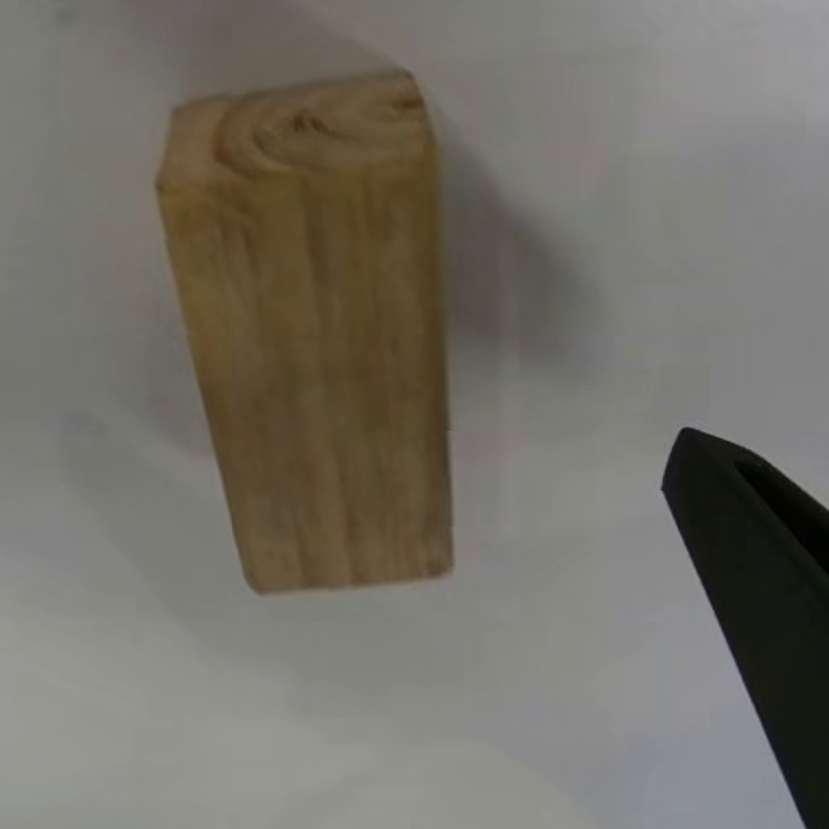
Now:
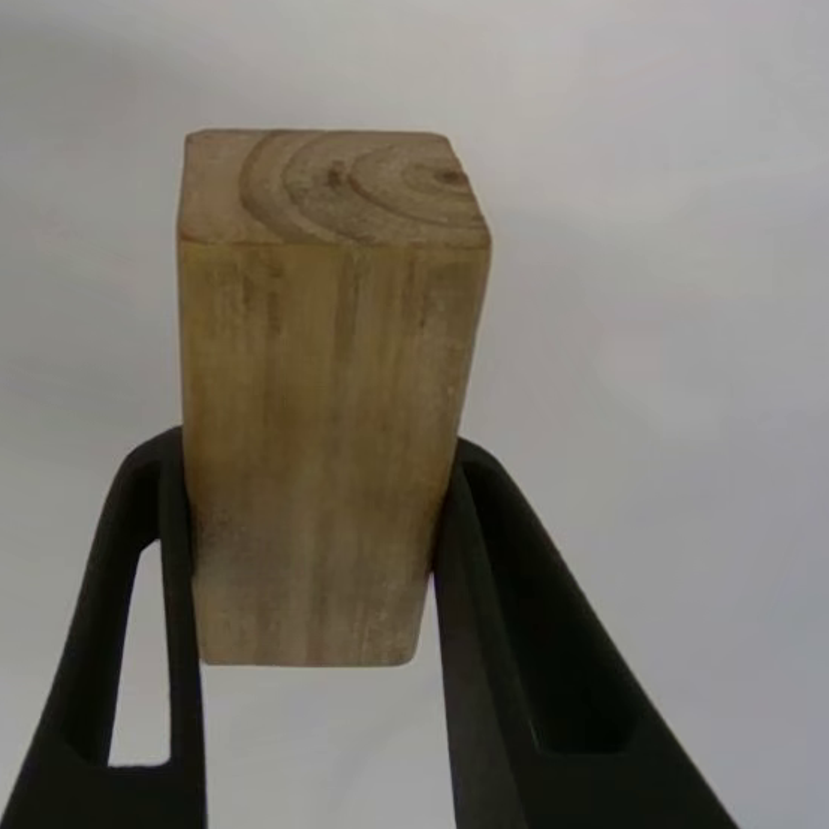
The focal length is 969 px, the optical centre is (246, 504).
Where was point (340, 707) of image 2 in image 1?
[453, 825]
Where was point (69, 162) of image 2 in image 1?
[482, 118]
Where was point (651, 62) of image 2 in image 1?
out of view
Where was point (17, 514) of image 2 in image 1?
[186, 536]
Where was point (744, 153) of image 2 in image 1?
out of view
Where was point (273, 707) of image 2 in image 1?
[379, 807]
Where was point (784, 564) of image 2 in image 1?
out of view
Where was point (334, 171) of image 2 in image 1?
on the gripper
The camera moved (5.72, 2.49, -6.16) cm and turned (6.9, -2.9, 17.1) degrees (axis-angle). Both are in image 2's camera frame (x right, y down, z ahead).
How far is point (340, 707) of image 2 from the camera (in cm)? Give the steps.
In image 1: (453, 825)
Lens distortion: small
Without the rotation = (453, 825) rotated by (-6.9, 2.9, -17.1) degrees = (624, 876)
Parallax in x = 624 - 340 = 284 px
Pixels from centre = 624 - 246 = 378 px
Depth = (focal length * move right - pixels from centre * move ahead) / parallax = (969 * 5.72 - 378 * (-6.16)) / 284 = (5542.68 - (-2328.48)) / 284 = 7871.16 / 284 = 27.7 cm
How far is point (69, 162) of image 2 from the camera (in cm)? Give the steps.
In image 1: (482, 118)
Lens distortion: small
Without the rotation = (482, 118) rotated by (-6.9, 2.9, -17.1) degrees = (419, 186)
Parallax in x = 419 - 69 = 350 px
Pixels from centre = 419 - 246 = 173 px
Depth = (focal length * move right - pixels from centre * move ahead) / parallax = (969 * 5.72 - 173 * (-6.16)) / 350 = (5542.68 - (-1065.68)) / 350 = 6608.36 / 350 = 18.9 cm
